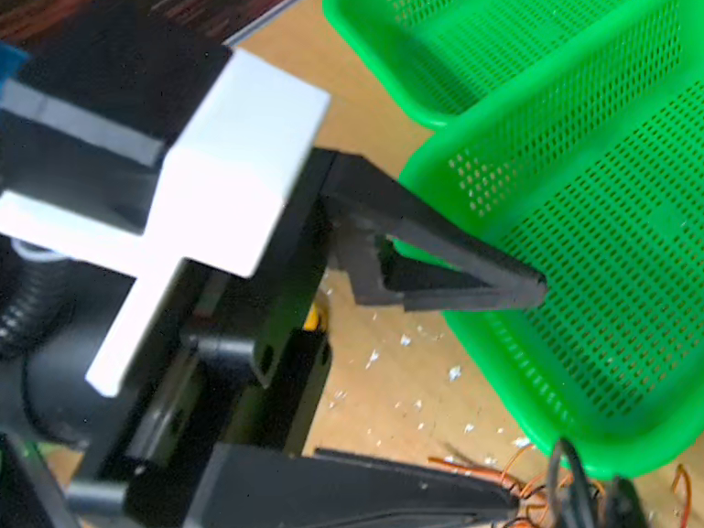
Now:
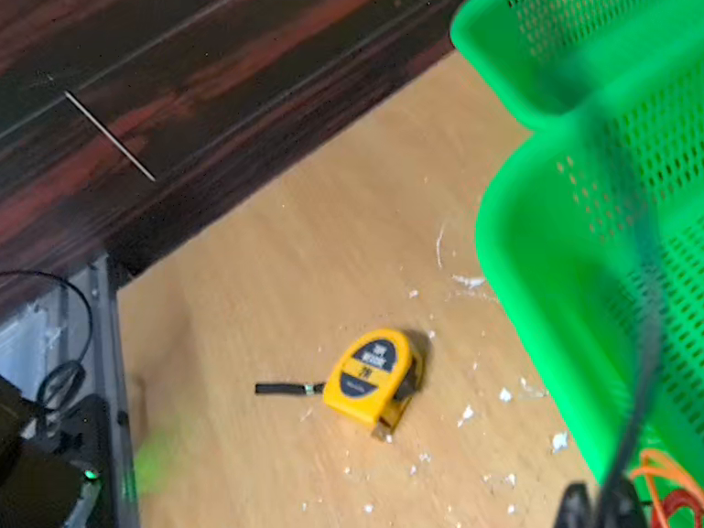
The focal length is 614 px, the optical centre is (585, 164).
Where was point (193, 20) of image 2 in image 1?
out of view
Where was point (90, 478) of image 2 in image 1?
out of view
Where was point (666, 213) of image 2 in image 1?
[531, 189]
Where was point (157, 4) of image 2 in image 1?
out of view
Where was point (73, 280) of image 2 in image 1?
out of view
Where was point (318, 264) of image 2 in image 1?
hidden
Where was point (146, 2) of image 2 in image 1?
out of view
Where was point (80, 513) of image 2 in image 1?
out of view
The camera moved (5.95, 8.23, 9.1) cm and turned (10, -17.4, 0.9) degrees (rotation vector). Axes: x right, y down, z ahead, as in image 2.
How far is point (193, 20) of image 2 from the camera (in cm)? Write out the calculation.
Same point in image 1: out of view, so can't triangulate
Depth by eye ≈ 64.4 cm
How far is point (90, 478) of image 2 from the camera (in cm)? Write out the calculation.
Same point in image 1: out of view, so can't triangulate
Depth by eye ≈ 42.3 cm
